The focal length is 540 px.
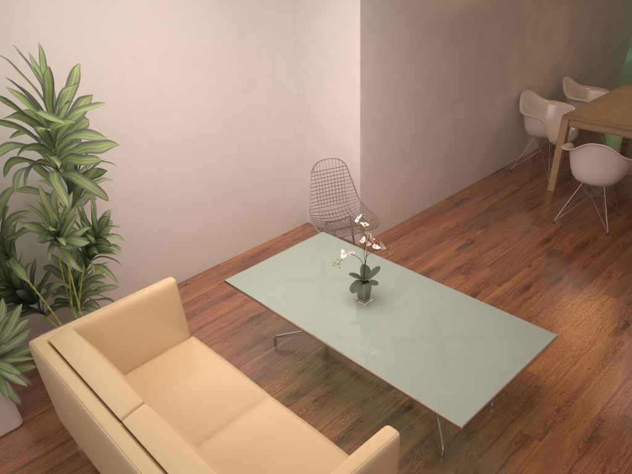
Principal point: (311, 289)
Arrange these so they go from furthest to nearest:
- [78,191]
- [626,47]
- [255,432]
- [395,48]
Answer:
1. [626,47]
2. [395,48]
3. [78,191]
4. [255,432]

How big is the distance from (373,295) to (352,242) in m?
1.80

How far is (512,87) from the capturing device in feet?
19.7

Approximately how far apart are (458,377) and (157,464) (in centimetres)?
152

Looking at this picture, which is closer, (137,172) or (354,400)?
(354,400)

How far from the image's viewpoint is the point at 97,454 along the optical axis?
263 cm

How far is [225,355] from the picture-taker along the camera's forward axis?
3.88 meters

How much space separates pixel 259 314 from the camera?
4281 millimetres

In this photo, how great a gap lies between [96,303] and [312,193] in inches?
92.1

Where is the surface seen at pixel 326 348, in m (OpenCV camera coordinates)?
(0.10, 0.42, 3.90)

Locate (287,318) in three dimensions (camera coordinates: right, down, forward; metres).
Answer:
(-0.15, 0.17, 3.28)

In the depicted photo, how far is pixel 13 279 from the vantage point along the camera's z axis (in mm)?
3361

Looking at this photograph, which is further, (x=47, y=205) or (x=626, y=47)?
(x=626, y=47)

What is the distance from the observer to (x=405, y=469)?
3003mm

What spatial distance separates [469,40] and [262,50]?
204 centimetres

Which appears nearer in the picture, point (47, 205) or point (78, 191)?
point (47, 205)

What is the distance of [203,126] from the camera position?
14.1 feet

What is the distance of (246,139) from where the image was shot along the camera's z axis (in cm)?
465

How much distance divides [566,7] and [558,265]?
3.41 meters

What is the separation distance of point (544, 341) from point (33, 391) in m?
3.25

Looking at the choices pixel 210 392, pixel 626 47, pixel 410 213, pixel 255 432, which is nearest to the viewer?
pixel 255 432

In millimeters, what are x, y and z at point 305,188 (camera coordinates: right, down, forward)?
(-61, -999, 5369)

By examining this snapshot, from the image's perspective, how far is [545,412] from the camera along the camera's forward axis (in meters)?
3.30
